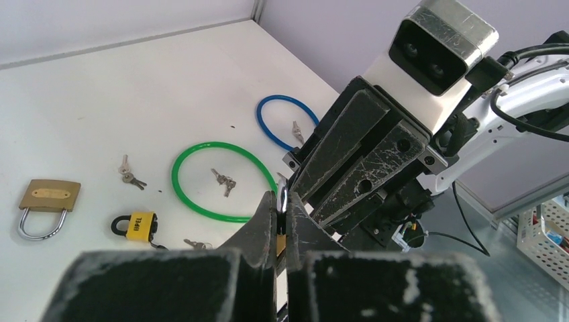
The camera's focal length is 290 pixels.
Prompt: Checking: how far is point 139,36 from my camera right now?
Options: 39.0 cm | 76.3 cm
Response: 76.3 cm

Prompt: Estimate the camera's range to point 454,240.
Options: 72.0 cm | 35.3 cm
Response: 72.0 cm

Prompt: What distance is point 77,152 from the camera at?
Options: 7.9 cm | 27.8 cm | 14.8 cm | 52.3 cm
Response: 52.3 cm

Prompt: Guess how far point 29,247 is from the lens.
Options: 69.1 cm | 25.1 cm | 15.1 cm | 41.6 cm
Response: 41.6 cm

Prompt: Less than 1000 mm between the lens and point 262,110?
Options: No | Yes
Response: Yes

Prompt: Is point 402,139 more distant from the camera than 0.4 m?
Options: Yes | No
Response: No

